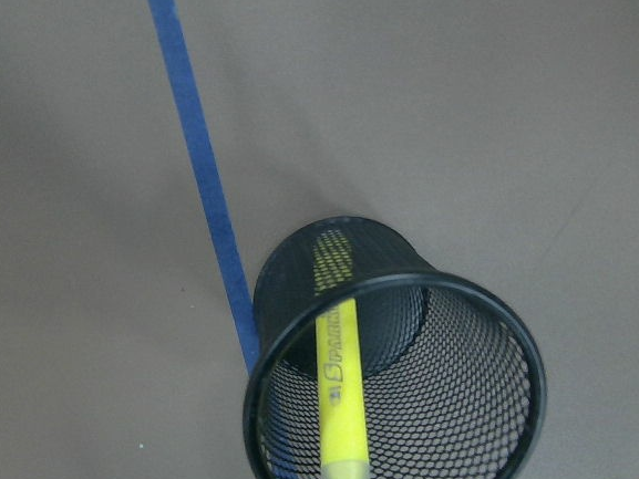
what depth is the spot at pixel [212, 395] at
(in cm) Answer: The spot at pixel [212, 395] sits about 24.4 centimetres away.
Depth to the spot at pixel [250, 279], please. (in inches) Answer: 9.3 inches.
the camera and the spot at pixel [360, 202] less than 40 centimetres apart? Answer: Yes.
